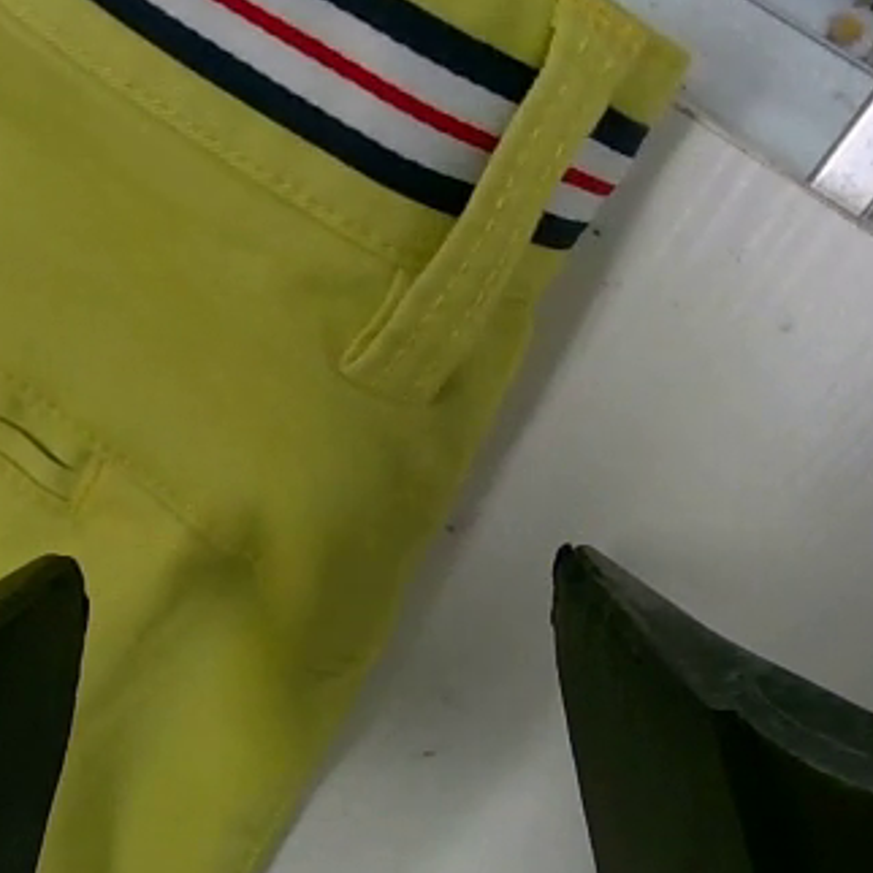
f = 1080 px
**are my fingertips left of the yellow cloth located at (136, 337)? (yes/no)**
No

**Quick check: if the gripper pushes 0.85 inches straight ahead, do the fingertips go beyond the yellow cloth located at (136, 337)? (yes/no)**
No

